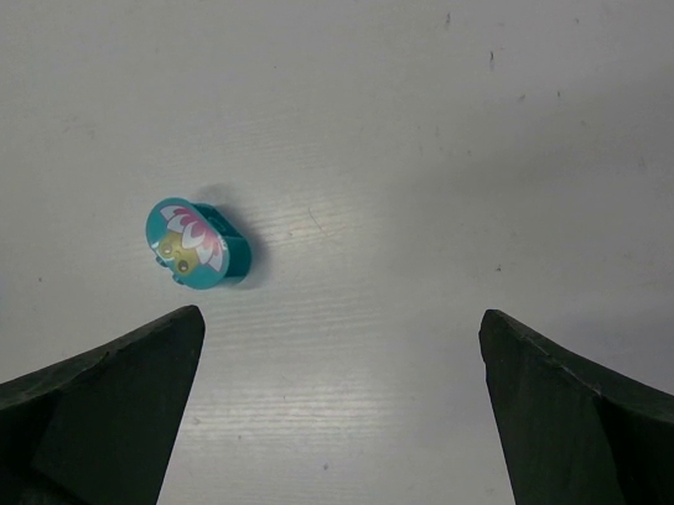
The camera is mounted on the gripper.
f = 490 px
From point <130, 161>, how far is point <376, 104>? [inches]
Approximately 6.8 in

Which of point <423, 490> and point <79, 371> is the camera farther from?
Point <423, 490>

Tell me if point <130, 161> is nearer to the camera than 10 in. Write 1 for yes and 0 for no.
0

